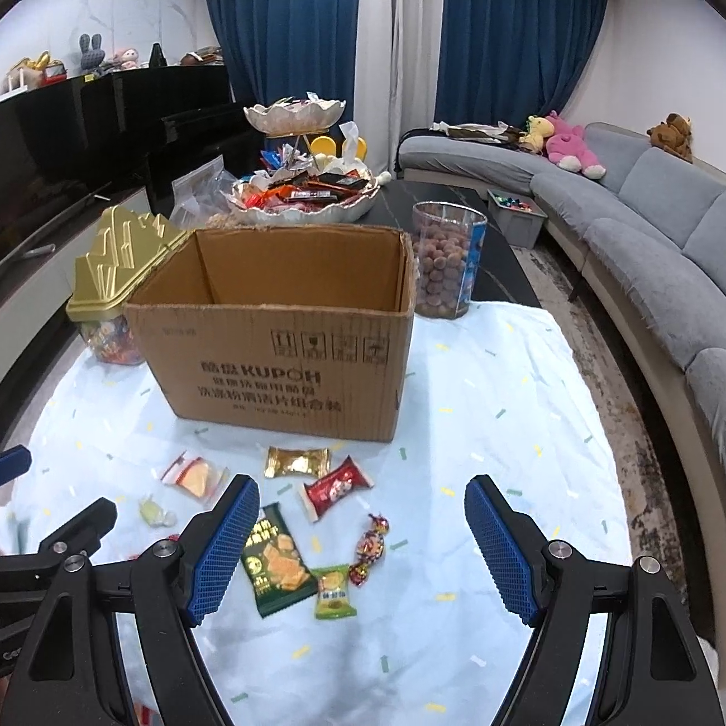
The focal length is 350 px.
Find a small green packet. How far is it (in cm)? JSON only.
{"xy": [335, 592], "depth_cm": 22.2}
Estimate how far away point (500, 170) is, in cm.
150.8
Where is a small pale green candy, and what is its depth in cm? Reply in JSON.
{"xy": [156, 512], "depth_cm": 26.1}
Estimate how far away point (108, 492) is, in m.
0.272
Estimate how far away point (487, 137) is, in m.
1.594
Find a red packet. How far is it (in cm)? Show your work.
Location: (336, 489)
Endpoints: (305, 506), (362, 470)
Span in the image = √((362 - 305)² + (506 - 470)²) = 67 px
Actual span ≈ 5.8 cm
Depth = focal length · actual span / span in the image = 350 · 5.8 / 67 = 30.3 cm
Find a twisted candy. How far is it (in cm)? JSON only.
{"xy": [371, 548], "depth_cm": 24.3}
